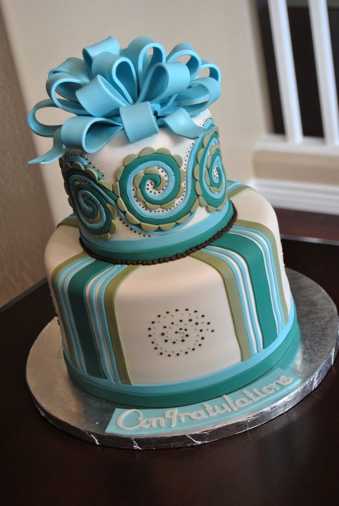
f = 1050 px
- Can you tell how far the point at <308, 362> is from the camera (meters)? Format: JSON
- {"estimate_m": 1.071}
- From the teal band at cake base at pixel <191, 391>, how far is the light blue fondant bow at pixel <125, 95> (meters)? Format: JSON
- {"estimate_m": 0.299}
- Give me the depth of the bottom tier of cake at pixel <176, 313>. Give it in meters. Format: JSON
- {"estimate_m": 1.008}
- I need to know if the white fondant cake at pixel <159, 237> is closer than 0.5 metres to the camera. Format: JSON
- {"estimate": false}
- Depth to the point at <114, 62>, please. Give it in meters. Format: JSON
- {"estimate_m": 0.966}
